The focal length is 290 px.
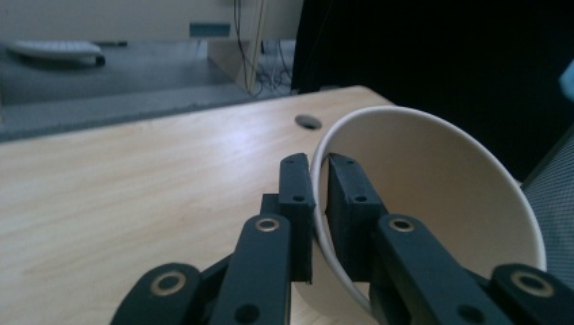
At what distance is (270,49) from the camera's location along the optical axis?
8.047 feet

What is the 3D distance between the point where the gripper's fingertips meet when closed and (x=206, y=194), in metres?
0.247

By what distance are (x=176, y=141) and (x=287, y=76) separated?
1822 mm

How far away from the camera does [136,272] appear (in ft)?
0.826

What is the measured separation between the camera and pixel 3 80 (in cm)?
140.3

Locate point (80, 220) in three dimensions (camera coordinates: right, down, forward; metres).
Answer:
(-0.197, 0.055, 0.278)

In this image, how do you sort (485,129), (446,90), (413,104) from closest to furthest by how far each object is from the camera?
(485,129)
(446,90)
(413,104)

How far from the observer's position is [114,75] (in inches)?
65.31

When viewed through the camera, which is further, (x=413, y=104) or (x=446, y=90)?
(x=413, y=104)

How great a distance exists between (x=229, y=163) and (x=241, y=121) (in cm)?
10.8

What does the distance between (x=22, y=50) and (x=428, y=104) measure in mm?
2026

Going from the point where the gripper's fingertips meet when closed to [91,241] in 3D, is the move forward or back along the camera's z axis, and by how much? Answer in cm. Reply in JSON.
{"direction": "forward", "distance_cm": 15.1}

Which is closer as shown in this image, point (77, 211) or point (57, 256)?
point (57, 256)

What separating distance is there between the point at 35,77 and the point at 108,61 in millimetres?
393

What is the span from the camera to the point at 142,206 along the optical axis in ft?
1.001

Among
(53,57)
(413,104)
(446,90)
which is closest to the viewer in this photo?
(446,90)

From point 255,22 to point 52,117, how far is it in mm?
1057

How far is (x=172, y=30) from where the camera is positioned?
1.359m

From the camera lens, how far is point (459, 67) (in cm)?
117.2

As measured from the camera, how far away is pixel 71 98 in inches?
55.43

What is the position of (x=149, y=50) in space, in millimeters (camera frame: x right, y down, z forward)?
(-952, -772, 2015)

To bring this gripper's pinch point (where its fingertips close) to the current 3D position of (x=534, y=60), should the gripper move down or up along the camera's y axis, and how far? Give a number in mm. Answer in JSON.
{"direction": "up", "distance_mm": 353}

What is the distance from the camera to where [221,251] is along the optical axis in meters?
0.284

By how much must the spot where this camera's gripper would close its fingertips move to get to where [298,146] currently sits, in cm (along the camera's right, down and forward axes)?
(0.7, -3.1, 33.4)

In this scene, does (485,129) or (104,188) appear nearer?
(104,188)

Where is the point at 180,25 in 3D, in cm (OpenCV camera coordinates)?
(-49.8, -64.2, 136.4)

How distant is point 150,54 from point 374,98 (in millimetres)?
1818
